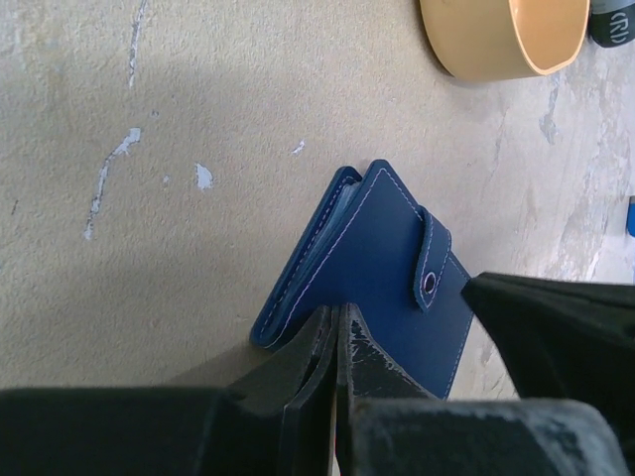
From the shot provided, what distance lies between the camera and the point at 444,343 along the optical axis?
0.657ft

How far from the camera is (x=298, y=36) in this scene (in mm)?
144

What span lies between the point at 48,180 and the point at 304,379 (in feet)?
0.242

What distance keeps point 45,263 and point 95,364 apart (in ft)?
0.094

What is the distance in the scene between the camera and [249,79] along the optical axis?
13.4 cm

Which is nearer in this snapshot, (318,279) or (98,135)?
(98,135)

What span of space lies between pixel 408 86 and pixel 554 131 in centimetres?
18.2

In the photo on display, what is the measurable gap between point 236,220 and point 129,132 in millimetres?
38

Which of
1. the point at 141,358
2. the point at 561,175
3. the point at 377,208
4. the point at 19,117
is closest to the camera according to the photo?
the point at 19,117

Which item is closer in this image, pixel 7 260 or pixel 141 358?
pixel 7 260

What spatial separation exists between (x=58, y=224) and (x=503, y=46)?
0.532 feet

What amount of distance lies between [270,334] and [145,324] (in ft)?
0.128

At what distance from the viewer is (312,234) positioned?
154mm

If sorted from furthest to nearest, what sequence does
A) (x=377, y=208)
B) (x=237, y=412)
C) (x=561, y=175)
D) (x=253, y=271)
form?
(x=561, y=175)
(x=377, y=208)
(x=253, y=271)
(x=237, y=412)

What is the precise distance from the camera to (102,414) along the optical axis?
33 millimetres

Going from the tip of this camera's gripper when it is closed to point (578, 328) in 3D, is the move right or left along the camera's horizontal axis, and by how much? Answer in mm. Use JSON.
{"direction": "right", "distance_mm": 77}

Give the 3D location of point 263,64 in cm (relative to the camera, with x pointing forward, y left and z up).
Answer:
(13.6, 1.7, 5.4)

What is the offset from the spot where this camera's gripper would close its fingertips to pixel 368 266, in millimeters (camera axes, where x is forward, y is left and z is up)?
(15, -12, 16)

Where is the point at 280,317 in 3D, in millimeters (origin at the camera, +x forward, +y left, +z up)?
(144, 12, -27)

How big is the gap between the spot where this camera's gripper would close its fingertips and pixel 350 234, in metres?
0.029

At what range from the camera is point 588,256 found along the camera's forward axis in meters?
0.399

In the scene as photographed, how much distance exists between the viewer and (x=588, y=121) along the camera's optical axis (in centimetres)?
35.6

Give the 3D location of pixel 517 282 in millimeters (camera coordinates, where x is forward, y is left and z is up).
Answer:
(163, -80, -18)

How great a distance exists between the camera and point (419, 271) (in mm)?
174

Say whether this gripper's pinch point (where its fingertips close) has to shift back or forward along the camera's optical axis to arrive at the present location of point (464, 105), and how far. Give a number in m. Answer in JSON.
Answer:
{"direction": "forward", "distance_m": 0.068}

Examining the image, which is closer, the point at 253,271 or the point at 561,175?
the point at 253,271

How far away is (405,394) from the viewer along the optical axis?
7.3 cm
